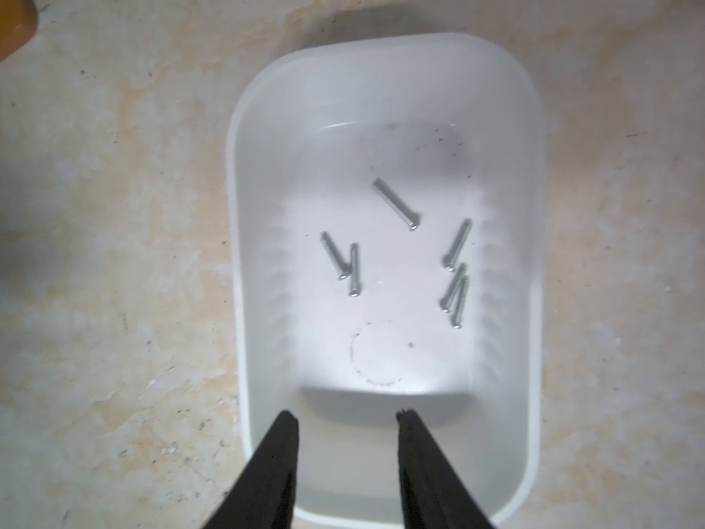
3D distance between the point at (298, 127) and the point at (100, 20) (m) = 0.19
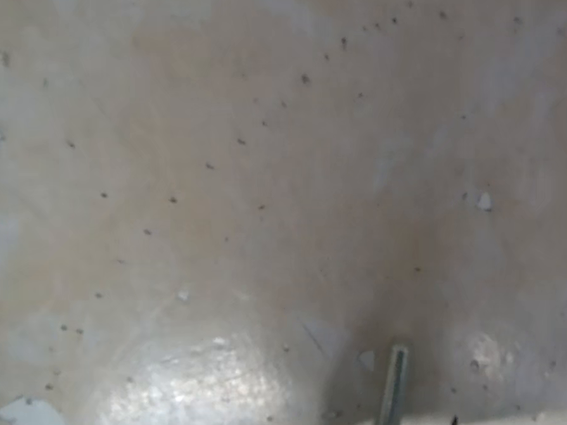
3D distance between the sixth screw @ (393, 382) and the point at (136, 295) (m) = 0.06
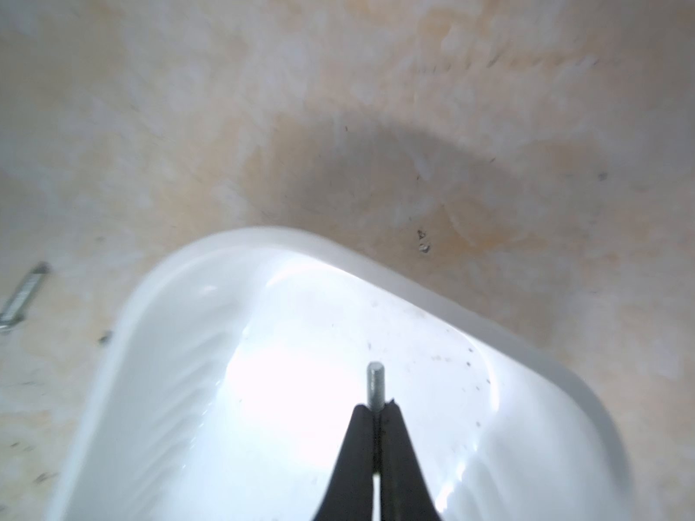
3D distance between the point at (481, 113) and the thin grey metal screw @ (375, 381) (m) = 0.12
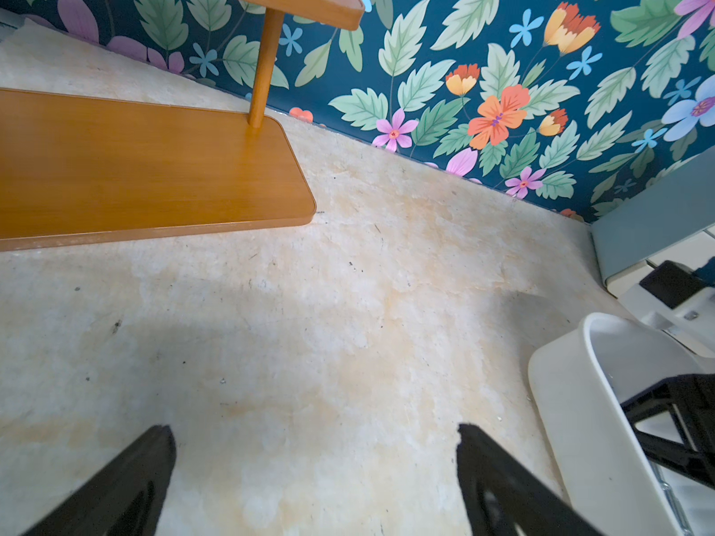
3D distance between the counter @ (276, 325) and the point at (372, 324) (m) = 0.08
